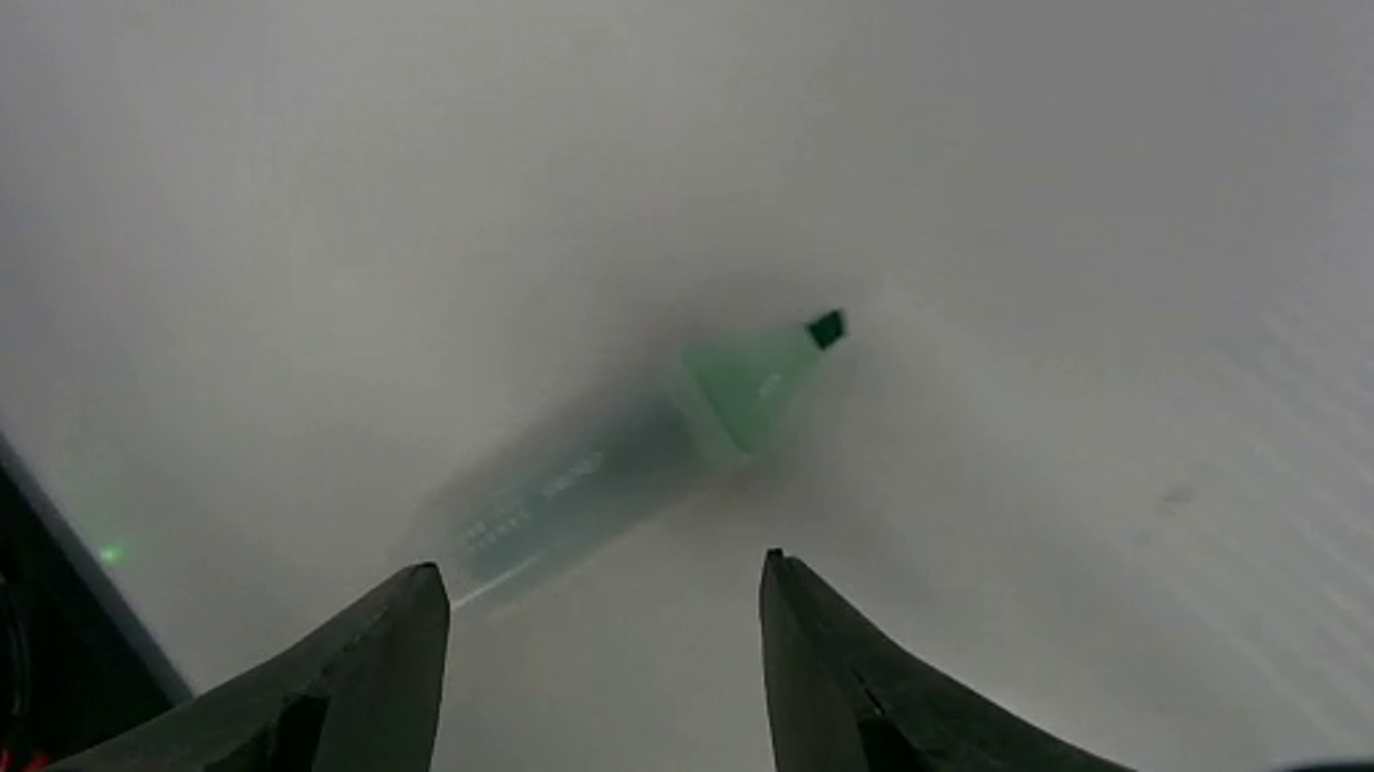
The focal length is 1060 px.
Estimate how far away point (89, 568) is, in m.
0.263
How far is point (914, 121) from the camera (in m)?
0.169
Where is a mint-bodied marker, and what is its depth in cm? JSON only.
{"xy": [531, 517], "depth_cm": 20.7}
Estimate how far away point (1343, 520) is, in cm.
15.0
